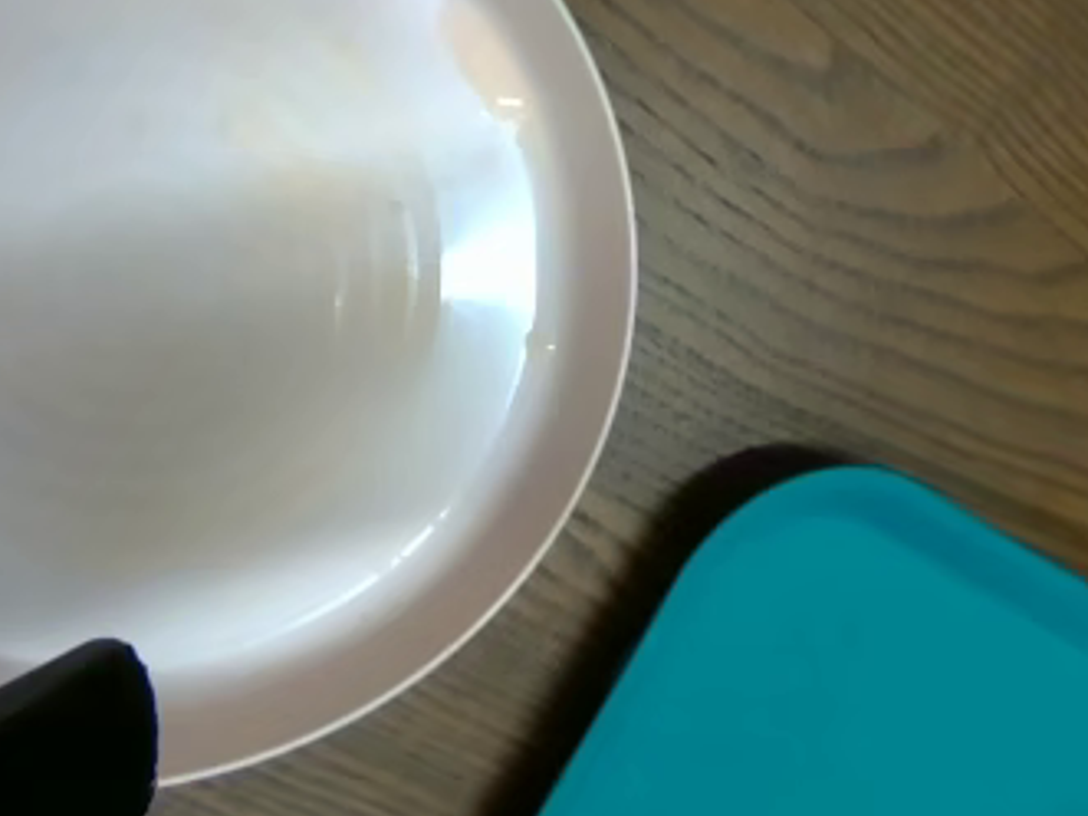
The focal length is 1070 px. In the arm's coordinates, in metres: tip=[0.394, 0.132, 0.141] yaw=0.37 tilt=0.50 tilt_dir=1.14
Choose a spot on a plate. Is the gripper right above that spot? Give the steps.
Plate: at (126, 218)
Where the gripper would land: (415, 403)
Error right in the picture ~ -0.054 m
Error up in the picture ~ 0.039 m
Picture right, in the arm's axes = (cos(yaw), sin(yaw)) = (cos(0.37), sin(0.37)) = (0.932, 0.362)
Picture up, in the arm's axes = (-sin(yaw), cos(yaw)) = (-0.362, 0.932)
Move = error right * picture right + error up * picture up = -0.054 * (0.932, 0.362) + 0.039 * (-0.362, 0.932) = (-0.064, 0.017) m
New position = tip + move = (0.394, 0.132) + (-0.064, 0.017) = (0.330, 0.149) m
Distance to move = sqrt((-0.064)**2 + 0.017**2) = 0.066 m
Lined up (within 0.02 m)? 0.066 >= 0.02, so no
